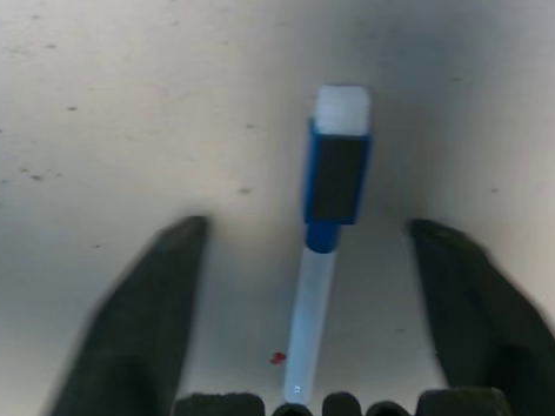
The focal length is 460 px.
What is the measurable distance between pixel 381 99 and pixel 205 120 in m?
0.040

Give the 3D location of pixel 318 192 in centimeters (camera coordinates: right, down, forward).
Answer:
(0.9, -0.4, 10.7)

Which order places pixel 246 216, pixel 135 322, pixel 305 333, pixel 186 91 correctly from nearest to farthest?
pixel 135 322
pixel 186 91
pixel 246 216
pixel 305 333

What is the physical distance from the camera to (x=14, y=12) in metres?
0.089

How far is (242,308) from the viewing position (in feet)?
0.460

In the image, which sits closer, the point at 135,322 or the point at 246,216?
the point at 135,322

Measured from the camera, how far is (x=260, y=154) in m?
0.111

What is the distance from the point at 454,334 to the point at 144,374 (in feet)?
0.198

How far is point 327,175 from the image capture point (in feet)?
0.342

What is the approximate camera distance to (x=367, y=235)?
0.127 m

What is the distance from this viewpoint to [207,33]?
0.094 meters

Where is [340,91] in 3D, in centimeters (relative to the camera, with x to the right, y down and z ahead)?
(1.4, -2.6, 10.1)

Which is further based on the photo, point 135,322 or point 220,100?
point 220,100

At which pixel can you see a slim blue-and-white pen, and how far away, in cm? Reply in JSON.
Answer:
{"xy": [326, 221], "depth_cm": 11.2}

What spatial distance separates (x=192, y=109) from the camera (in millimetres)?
103

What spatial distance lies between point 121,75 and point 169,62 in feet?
0.036

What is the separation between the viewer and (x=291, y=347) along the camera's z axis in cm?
15.0

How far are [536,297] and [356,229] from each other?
65 millimetres
